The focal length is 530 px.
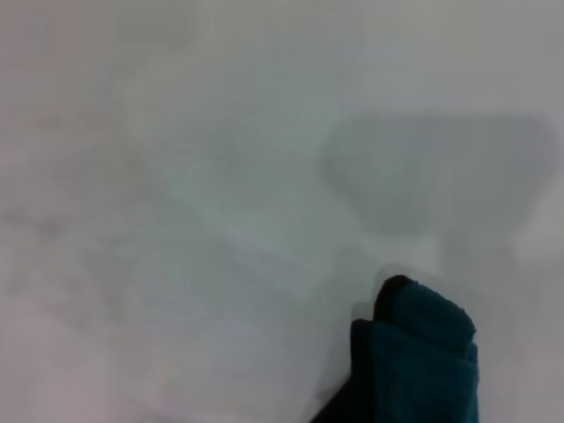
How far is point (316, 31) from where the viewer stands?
218 millimetres

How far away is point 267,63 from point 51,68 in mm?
92

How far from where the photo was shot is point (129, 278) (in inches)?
8.68

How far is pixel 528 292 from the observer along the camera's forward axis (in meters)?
0.217

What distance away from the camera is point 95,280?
22.1cm

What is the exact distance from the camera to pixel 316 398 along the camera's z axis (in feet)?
0.704

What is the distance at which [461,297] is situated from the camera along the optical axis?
0.214 m

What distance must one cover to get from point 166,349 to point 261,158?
87 millimetres

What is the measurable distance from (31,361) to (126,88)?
12.0cm

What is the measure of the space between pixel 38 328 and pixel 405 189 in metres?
0.161

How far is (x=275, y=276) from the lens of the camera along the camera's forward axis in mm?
218

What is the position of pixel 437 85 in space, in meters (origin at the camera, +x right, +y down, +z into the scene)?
(0.061, -0.052, 0.219)

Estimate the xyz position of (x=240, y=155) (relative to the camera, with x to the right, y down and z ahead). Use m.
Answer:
(-0.020, -0.023, 0.218)

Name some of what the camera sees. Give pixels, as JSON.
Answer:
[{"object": "rag", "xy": [423, 361]}]

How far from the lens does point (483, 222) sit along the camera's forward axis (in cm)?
21.7
